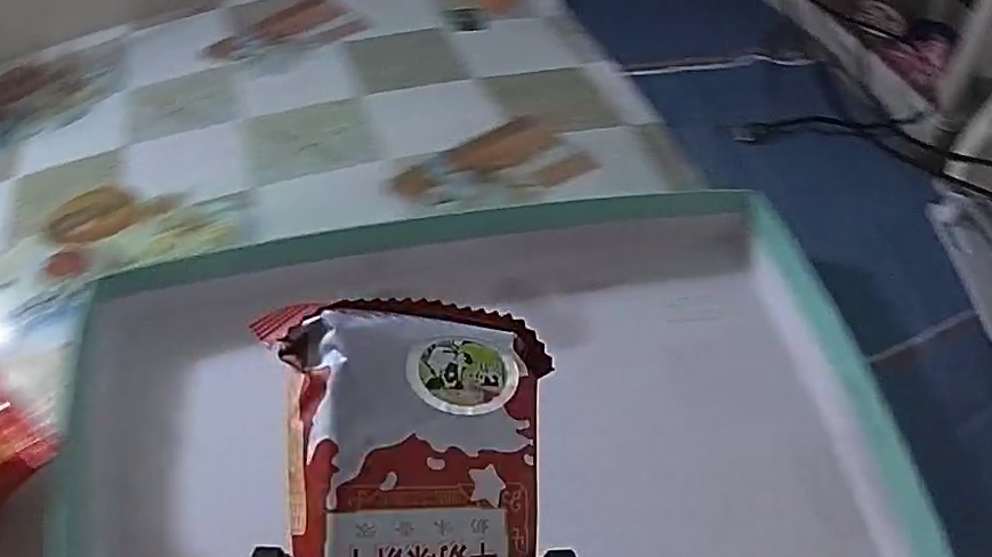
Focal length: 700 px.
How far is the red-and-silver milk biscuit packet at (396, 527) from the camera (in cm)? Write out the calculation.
True span ≈ 3.9 cm
Opposite edges: (293, 530), (537, 523)
Span in pixels = √((537 - 293)² + (530 - 523)²) = 244 px
Depth = focal length · true span / span in pixels = 700 · 3.9 / 244 = 11.2 cm
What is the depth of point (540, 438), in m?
0.252
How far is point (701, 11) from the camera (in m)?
0.434
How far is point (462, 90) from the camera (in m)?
0.366
